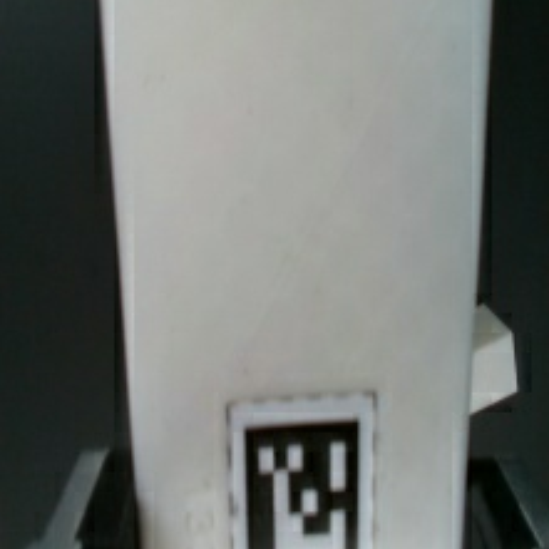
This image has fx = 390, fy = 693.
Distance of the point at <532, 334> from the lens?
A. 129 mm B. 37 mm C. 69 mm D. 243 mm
D. 243 mm
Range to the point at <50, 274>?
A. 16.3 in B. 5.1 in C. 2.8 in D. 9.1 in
D. 9.1 in
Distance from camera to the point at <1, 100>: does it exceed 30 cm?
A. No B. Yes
A. No
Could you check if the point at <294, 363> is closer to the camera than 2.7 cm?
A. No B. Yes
A. No
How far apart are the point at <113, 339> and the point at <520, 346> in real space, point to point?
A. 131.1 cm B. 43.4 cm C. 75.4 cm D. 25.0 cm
D. 25.0 cm
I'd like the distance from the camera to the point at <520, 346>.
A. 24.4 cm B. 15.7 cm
A. 24.4 cm
